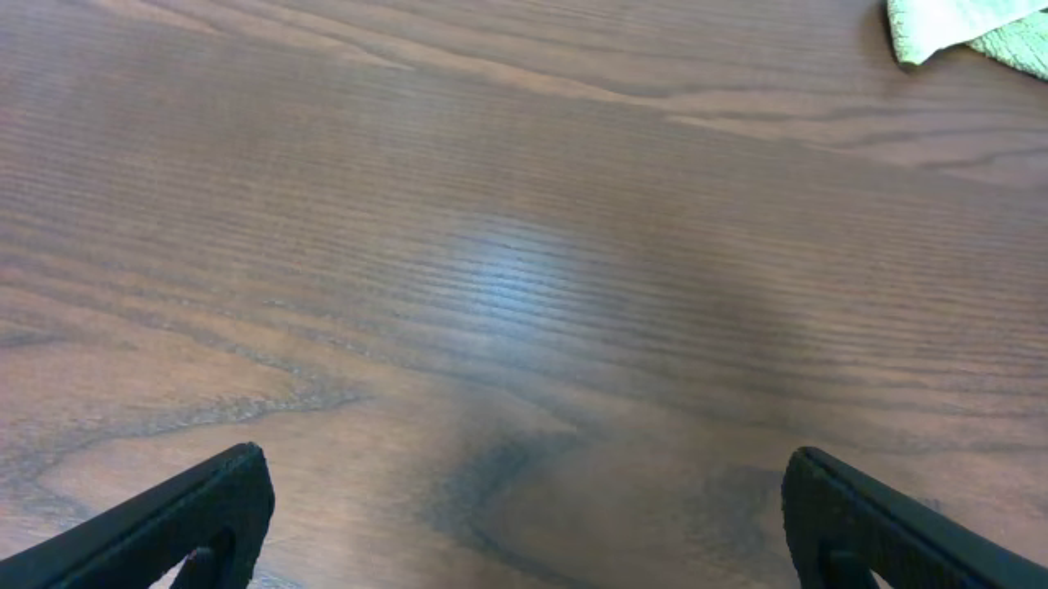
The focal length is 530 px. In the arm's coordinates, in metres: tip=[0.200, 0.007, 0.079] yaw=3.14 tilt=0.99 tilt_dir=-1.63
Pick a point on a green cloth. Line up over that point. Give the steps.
Green cloth: at (929, 25)
Spot straight below the gripper: (493, 548)
Error right in the picture ~ 0.264 m
Error up in the picture ~ 0.300 m
Picture right, in the arm's axes = (cos(yaw), sin(yaw)) = (cos(3.14), sin(3.14)) = (-1.000, 0.002)
Picture up, in the arm's axes = (-sin(yaw), cos(yaw)) = (-0.002, -1.000)
Move = error right * picture right + error up * picture up = 0.264 * (-1.000, 0.002) + 0.300 * (-0.002, -1.000) = (-0.265, -0.299) m
Target = tip + move = (0.200, 0.007) + (-0.265, -0.299) = (-0.065, -0.292) m
Distance to move = sqrt((-0.265)**2 + (-0.299)**2) = 0.400 m
Already lined up (within 0.02 m)? 0.400 >= 0.02, so no
